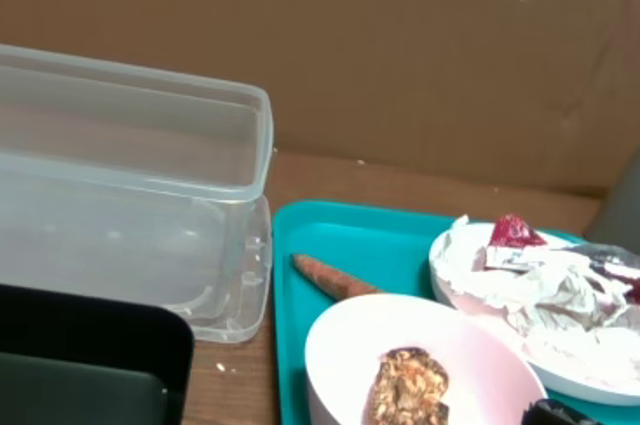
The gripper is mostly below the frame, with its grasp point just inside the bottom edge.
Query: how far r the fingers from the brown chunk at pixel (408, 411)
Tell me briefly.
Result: My estimate: 0.220 metres.
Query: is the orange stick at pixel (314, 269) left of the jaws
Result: No
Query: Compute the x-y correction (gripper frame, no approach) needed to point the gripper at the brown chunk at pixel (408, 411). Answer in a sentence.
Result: Go 0.080 metres right and 0.143 metres down.
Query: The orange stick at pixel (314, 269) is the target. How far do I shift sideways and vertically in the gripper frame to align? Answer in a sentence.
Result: You'd move 0.044 metres right and 0.135 metres down.
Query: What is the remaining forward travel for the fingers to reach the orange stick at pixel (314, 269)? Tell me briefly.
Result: 0.276 metres from the fingertips.
